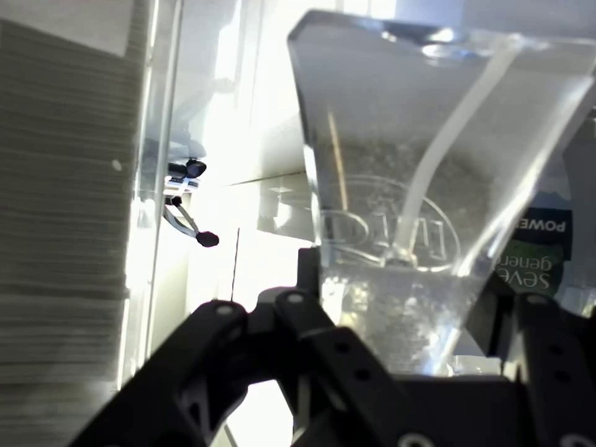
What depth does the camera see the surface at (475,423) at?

roughly 3.3 inches

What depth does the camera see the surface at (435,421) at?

roughly 3.2 inches

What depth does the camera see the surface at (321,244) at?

roughly 5.9 inches

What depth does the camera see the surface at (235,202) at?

roughly 45.4 inches

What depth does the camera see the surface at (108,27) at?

roughly 3.7 inches

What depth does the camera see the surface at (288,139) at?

roughly 17.4 inches

